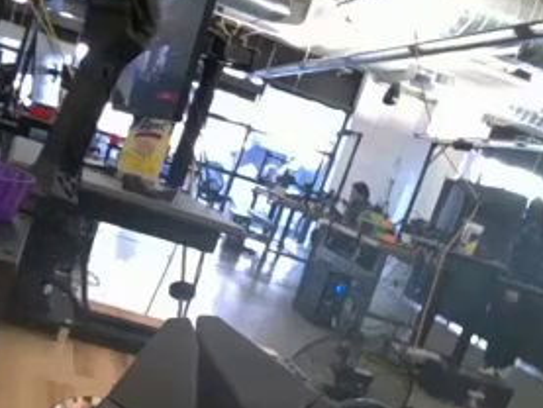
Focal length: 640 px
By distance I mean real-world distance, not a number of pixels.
distance from the point at (x=393, y=326) to the point at (x=283, y=116) = 165 centimetres.
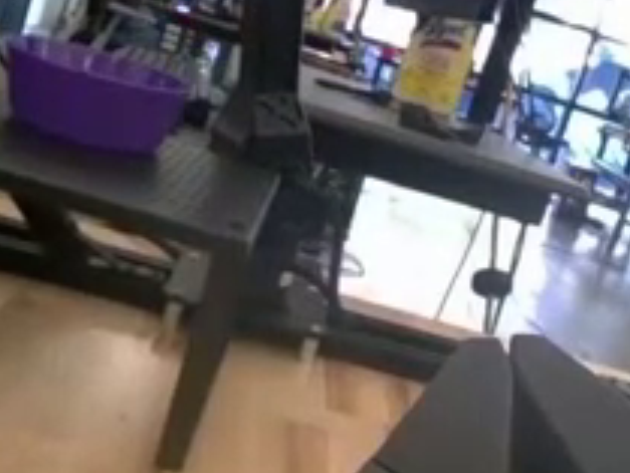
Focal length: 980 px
distance from the point at (x=281, y=405) to the point at (x=330, y=194) = 18 centimetres.
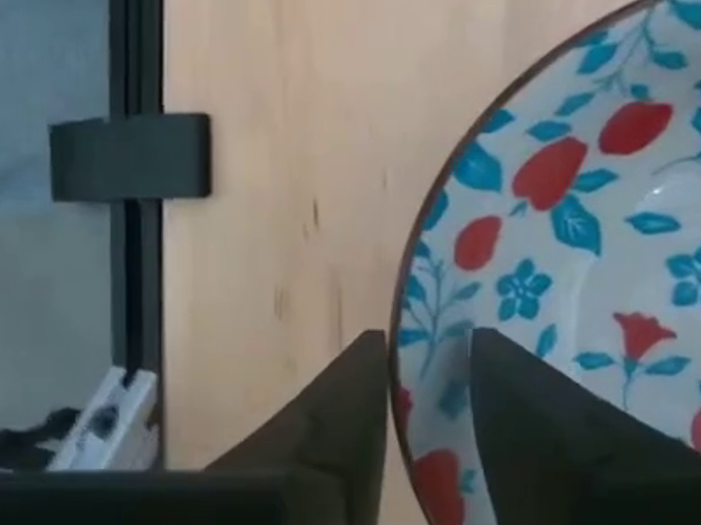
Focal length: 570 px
distance from the point at (x=663, y=149) to the point at (x=524, y=0) = 6 centimetres.
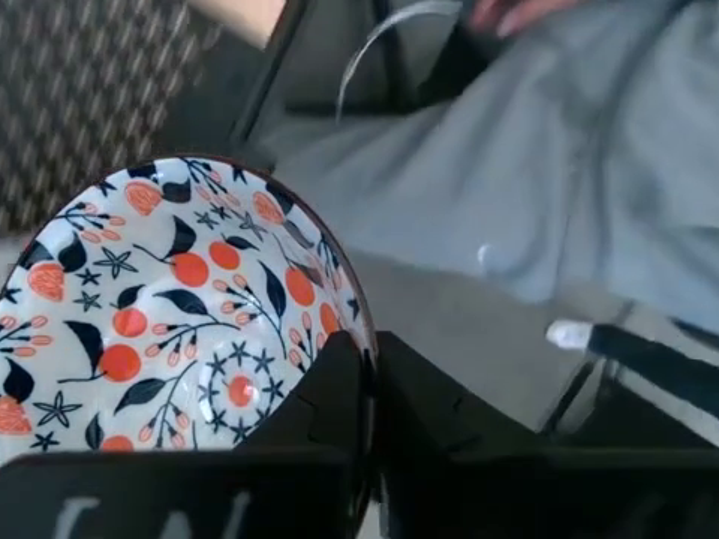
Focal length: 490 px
distance from the point at (x=387, y=198) to the point at (x=20, y=355) = 47 centimetres.
